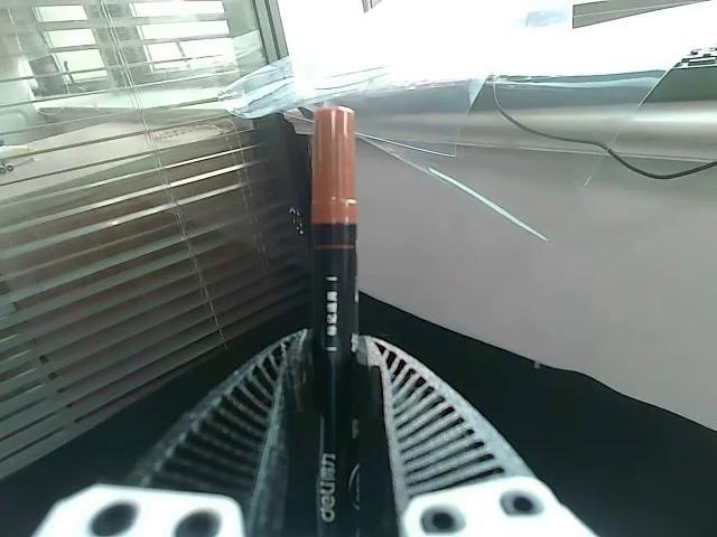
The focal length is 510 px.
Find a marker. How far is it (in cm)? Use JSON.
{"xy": [334, 308], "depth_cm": 13.4}
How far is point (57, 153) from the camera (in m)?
0.533
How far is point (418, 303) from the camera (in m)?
0.690
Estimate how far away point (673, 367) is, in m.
0.425
